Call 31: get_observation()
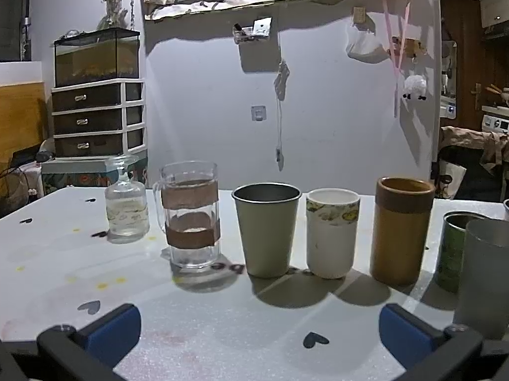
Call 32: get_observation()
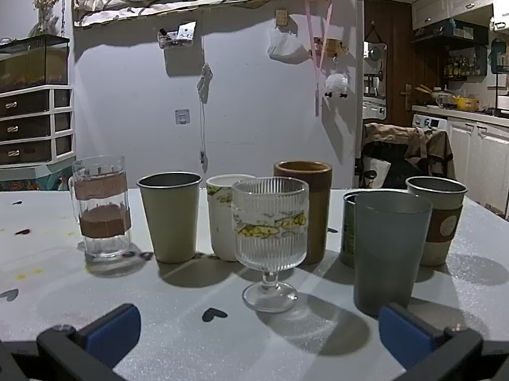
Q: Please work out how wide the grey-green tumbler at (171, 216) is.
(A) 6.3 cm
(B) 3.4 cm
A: (A)
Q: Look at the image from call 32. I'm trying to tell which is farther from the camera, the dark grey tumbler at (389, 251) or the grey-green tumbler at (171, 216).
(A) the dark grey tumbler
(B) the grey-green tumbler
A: (B)
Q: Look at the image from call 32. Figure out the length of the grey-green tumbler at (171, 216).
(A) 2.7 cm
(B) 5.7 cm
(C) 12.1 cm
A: (C)
